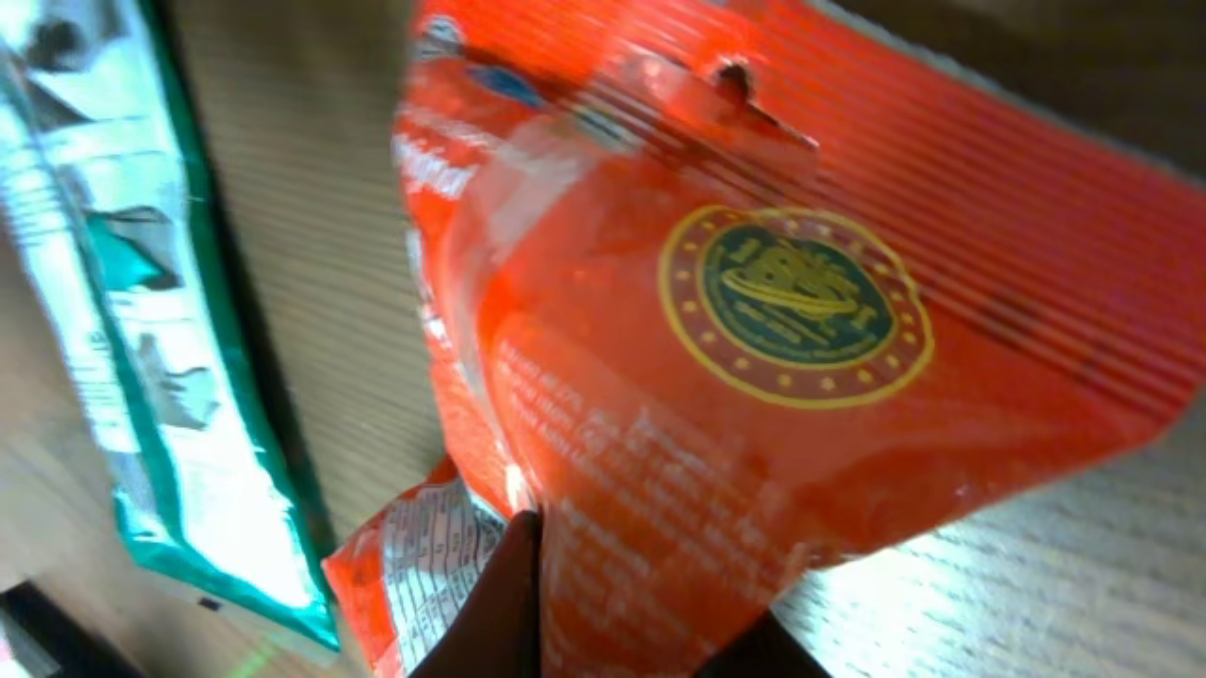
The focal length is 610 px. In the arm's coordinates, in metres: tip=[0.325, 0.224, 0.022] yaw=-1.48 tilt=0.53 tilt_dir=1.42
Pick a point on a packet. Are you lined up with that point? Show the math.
Packet: at (106, 196)
Where the gripper would land: (681, 464)
Offset right in the image ~ -0.163 m
Offset up in the image ~ 0.047 m
Image right, in the arm's axes = (cos(yaw), sin(yaw)) = (cos(-1.48), sin(-1.48)) = (0.091, -0.996)
Image up, in the arm's axes = (-sin(yaw), cos(yaw)) = (0.996, 0.091)
Move = offset right * image right + offset up * image up = -0.163 * (0.091, -0.996) + 0.047 * (0.996, 0.091) = (0.032, 0.167) m
Target = tip + move = (0.325, 0.224) + (0.032, 0.167) = (0.357, 0.391) m
Distance to move = sqrt(0.032**2 + 0.167**2) = 0.170 m
Lined up (within 0.02 m)? 0.170 >= 0.02, so no
